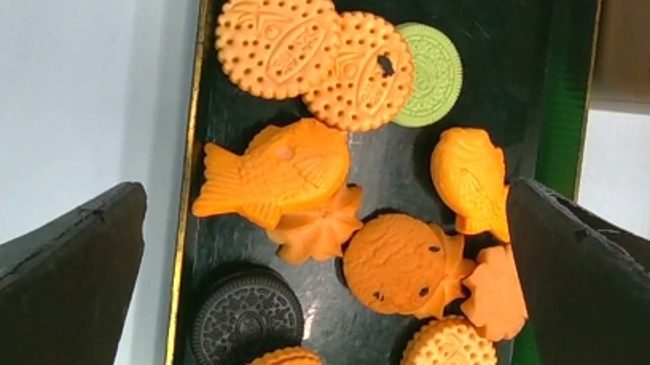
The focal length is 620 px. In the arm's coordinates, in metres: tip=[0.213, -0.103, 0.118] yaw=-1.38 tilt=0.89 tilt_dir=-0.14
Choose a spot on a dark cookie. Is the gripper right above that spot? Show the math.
Dark cookie: pixel (250, 316)
Spot straight below the gripper: (237, 156)
Error right in the image ≈ 0.004 m
Error up in the image ≈ -0.064 m
Image right, in the arm's axes = (cos(yaw), sin(yaw)) = (cos(-1.38), sin(-1.38)) = (0.190, -0.982)
Image up, in the arm's axes = (-sin(yaw), cos(yaw)) = (0.982, 0.190)
Move = error right × image right + error up × image up = 0.004 × (0.190, -0.982) + (-0.064) × (0.982, 0.190) = (-0.062, -0.016) m
New position = tip + move = (0.213, -0.103) + (-0.062, -0.016) = (0.151, -0.119) m
Distance to move = √((-0.062)² + (-0.016)²) = 0.064 m
Lined up (within 0.02 m)? 0.064 ≥ 0.02, so no
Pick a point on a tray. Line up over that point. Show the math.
Tray: pixel (515, 0)
Spot straight below the gripper: (237, 156)
Error right in the image ≈ 0.137 m
Error up in the image ≈ 0.066 m
Image right, in the arm's axes = (cos(yaw), sin(yaw)) = (cos(-1.38), sin(-1.38)) = (0.190, -0.982)
Image up, in the arm's axes = (-sin(yaw), cos(yaw)) = (0.982, 0.190)
Move = error right × image right + error up × image up = 0.137 × (0.190, -0.982) + 0.066 × (0.982, 0.190) = (0.091, -0.122) m
New position = tip + move = (0.213, -0.103) + (0.091, -0.122) = (0.304, -0.225) m
Distance to move = √(0.091² + (-0.122)²) = 0.152 m
Lined up before the move (within 0.02 m)? 0.152 ≥ 0.02, so no
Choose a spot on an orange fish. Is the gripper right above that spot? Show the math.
Orange fish: pixel (292, 164)
Spot straight below the gripper: (237, 156)
Error right in the image ≈ 0.019 m
Error up in the image ≈ -0.004 m
Image right, in the arm's axes = (cos(yaw), sin(yaw)) = (cos(-1.38), sin(-1.38)) = (0.190, -0.982)
Image up, in the arm's axes = (-sin(yaw), cos(yaw)) = (0.982, 0.190)
Move = error right × image right + error up × image up = 0.019 × (0.190, -0.982) + (-0.004) × (0.982, 0.190) = (0.000, -0.019) m
New position = tip + move = (0.213, -0.103) + (0.000, -0.019) = (0.213, -0.122) m
Distance to move = √(0.000² + (-0.019)²) = 0.019 m
Lined up (within 0.02 m)? 0.019 < 0.02, so yes
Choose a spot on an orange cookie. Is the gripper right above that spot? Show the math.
Orange cookie: pixel (367, 88)
Spot straight below the gripper: (237, 156)
Error right in the image ≈ 0.052 m
Error up in the image ≈ 0.026 m
Image right, in the arm's axes = (cos(yaw), sin(yaw)) = (cos(-1.38), sin(-1.38)) = (0.190, -0.982)
Image up, in the arm's axes = (-sin(yaw), cos(yaw)) = (0.982, 0.190)
Move = error right × image right + error up × image up = 0.052 × (0.190, -0.982) + 0.026 × (0.982, 0.190) = (0.035, -0.046) m
New position = tip + move = (0.213, -0.103) + (0.035, -0.046) = (0.248, -0.149) m
Distance to move = √(0.035² + (-0.046)²) = 0.058 m
Lined up (within 0.02 m)? 0.058 ≥ 0.02, so no
